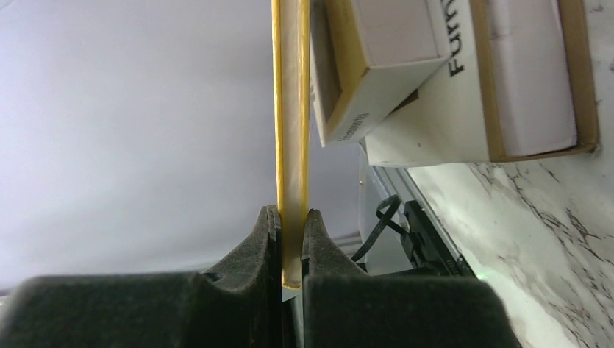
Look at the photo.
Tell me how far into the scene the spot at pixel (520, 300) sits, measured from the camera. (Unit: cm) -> About 19.3 cm from the camera.
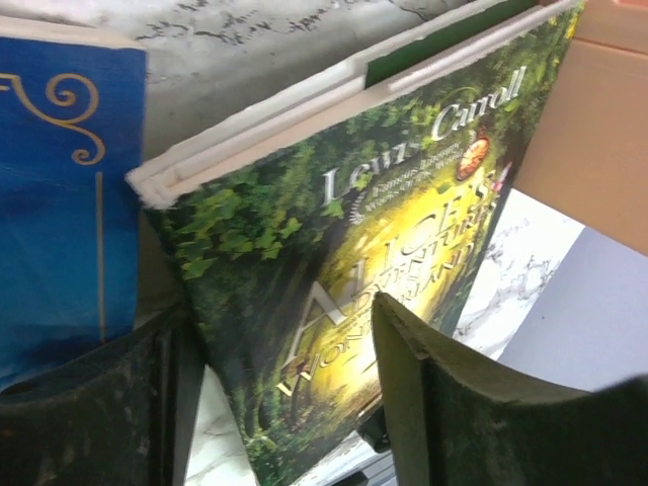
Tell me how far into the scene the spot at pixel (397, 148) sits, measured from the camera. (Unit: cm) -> About 11.2 cm from the camera.
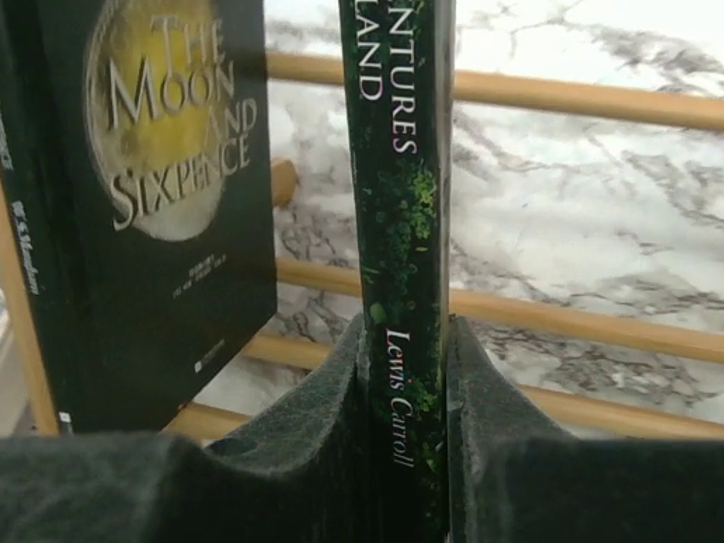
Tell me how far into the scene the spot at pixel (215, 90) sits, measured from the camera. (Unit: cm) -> About 27.7 cm from the camera.
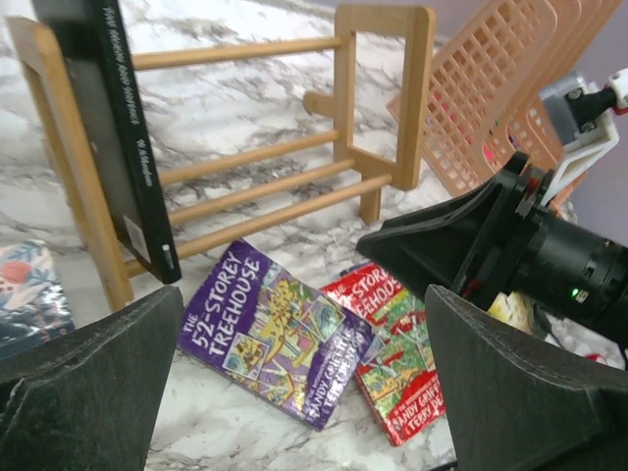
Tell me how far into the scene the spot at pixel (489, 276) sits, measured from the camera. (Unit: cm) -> About 26.2 cm from the camera.
